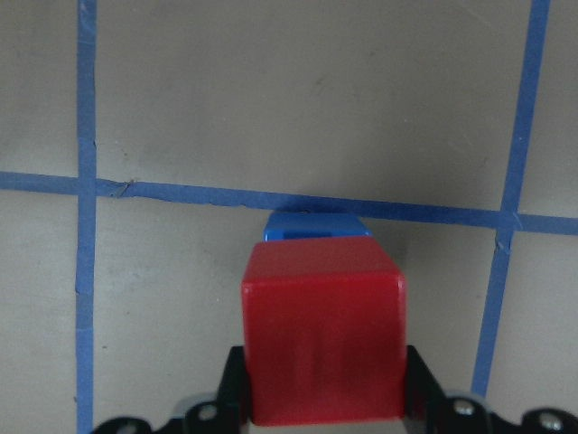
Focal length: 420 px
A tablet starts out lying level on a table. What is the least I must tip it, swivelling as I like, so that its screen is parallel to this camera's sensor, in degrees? 9
